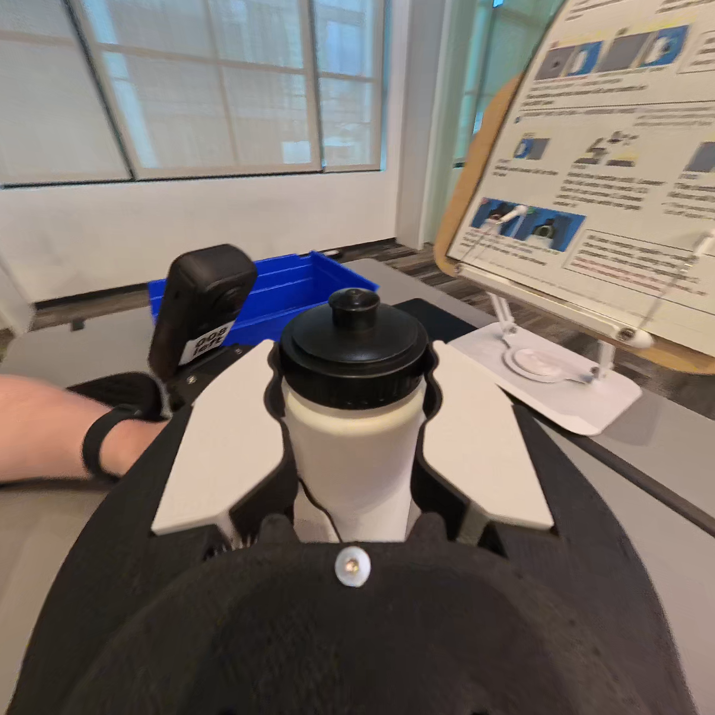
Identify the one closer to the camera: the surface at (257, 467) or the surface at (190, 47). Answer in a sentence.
Between the surface at (257, 467) and the surface at (190, 47), the one closer to the camera is the surface at (257, 467).
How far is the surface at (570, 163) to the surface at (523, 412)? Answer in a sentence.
The Euclidean distance from the surface at (570, 163) to the surface at (523, 412) measures 351 mm.
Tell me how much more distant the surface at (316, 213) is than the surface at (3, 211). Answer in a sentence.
In this image, the surface at (316, 213) is behind the surface at (3, 211) by roughly 1108 mm.
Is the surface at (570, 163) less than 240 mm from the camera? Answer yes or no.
no
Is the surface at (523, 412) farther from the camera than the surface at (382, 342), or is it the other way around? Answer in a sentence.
Given the surface at (523, 412) and the surface at (382, 342), the farther one from the lens is the surface at (382, 342).
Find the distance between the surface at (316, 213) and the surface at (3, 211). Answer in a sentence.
The surface at (316, 213) and the surface at (3, 211) sit about 2172 mm from each other.
